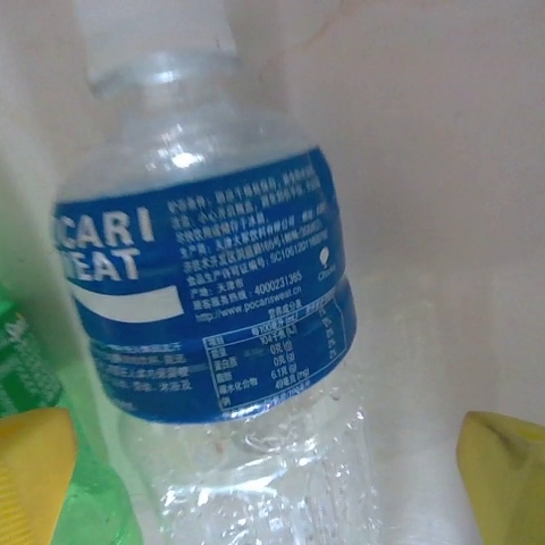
Operator: To fix the centring error on the white cap near 123,31, should the camera be rotated left or right?
Robot: left
Operator: Would tapping the white cap near 123,31 from the right move it closer to the middle of the image?
Robot: no
Operator: If a radar at the camera scanned the scene, which of the white cap near 123,31 or the blue-capped bottle near 199,227 would give the shorter echo delay?
Robot: the blue-capped bottle
Operator: Sliding a ruler held flat across the picture from its top edge downward, which of the blue-capped bottle near 199,227 or the white cap near 123,31 does the ruler reach first?
Robot: the white cap
Operator: Which of the blue-capped bottle near 199,227 or the white cap near 123,31 would a wiper moving upward from the image's bottom border reach sooner?
Robot: the blue-capped bottle
